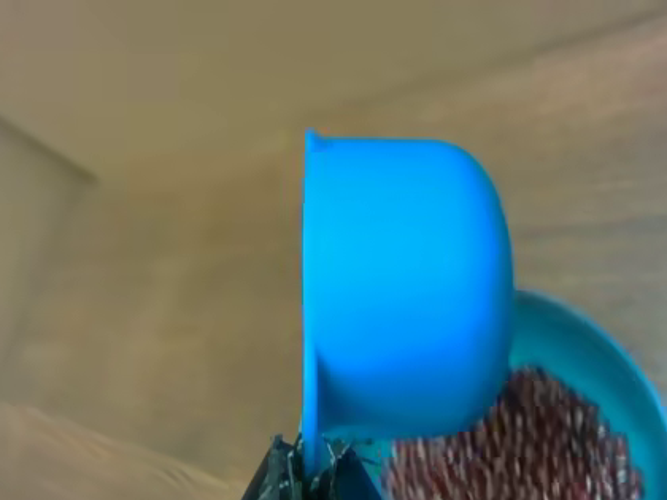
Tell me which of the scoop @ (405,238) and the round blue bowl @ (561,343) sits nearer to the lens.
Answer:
The scoop
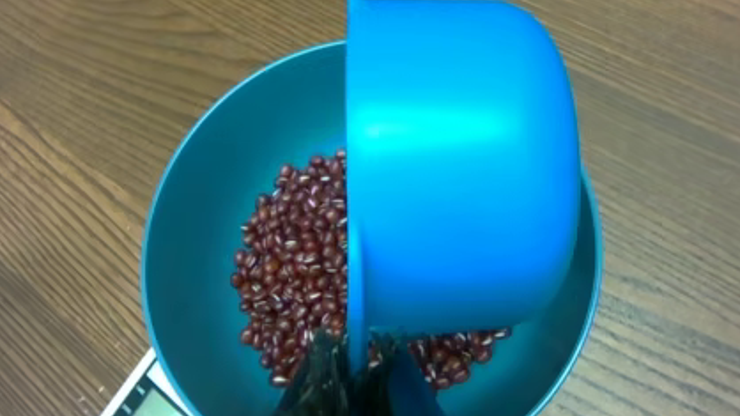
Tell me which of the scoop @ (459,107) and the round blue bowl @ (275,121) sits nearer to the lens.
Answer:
The scoop
